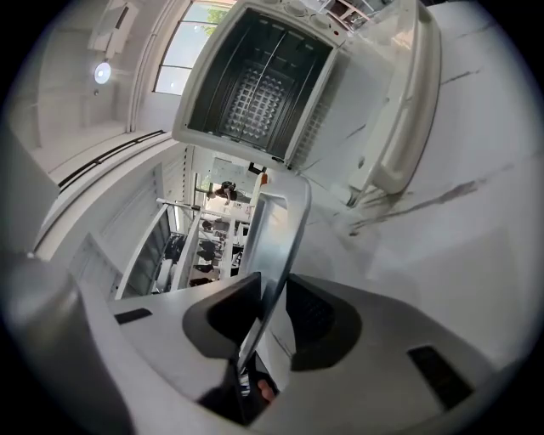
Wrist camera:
(1) At what distance from the camera does the point at 280,98 appear?
Solution: 234 millimetres
(2) Estimate the distance from the camera to the point at 166,144.
Solution: 2104 millimetres
(3) When you look at this picture and think about how far things are from the camera, which would you say is nearer, the point at 286,166 or the point at 288,257?
Solution: the point at 288,257
(4) At what distance from the camera does the point at 383,281 appear?
Solution: 85 millimetres
(5) For this image, determine the depth of the point at 359,182.
Solution: 77 millimetres
(6) Report the depth value at the point at 389,166.
Solution: 77 millimetres
